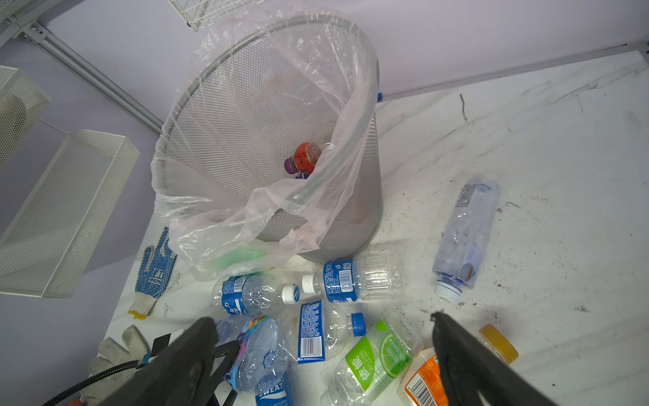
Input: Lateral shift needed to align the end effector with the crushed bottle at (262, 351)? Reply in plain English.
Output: I need to move sideways to line up with the crushed bottle at (262, 351), and the move is 8.0 cm left.
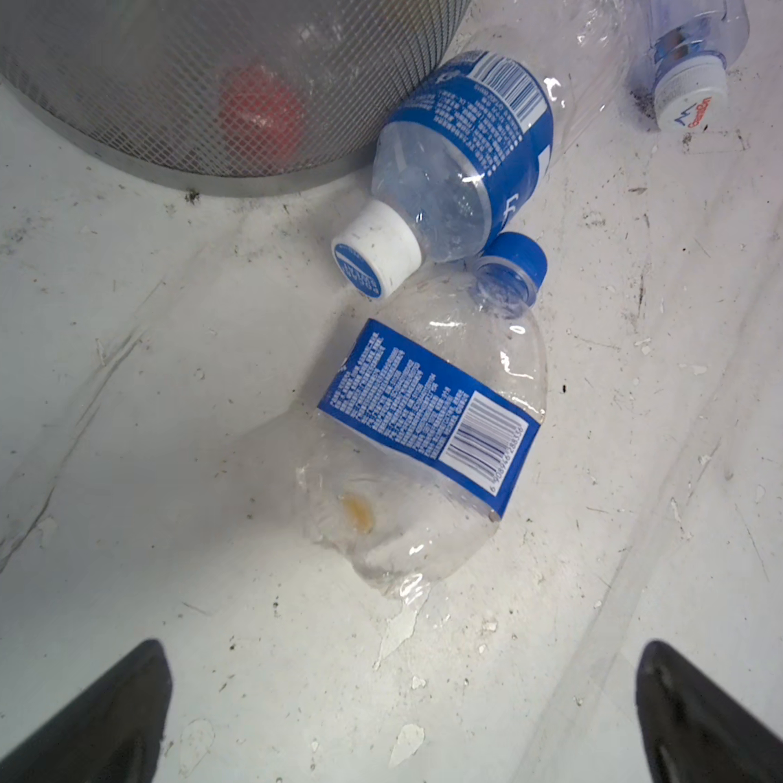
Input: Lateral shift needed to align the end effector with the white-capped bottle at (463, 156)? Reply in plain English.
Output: I need to move sideways to line up with the white-capped bottle at (463, 156), and the move is 2.2 cm right.
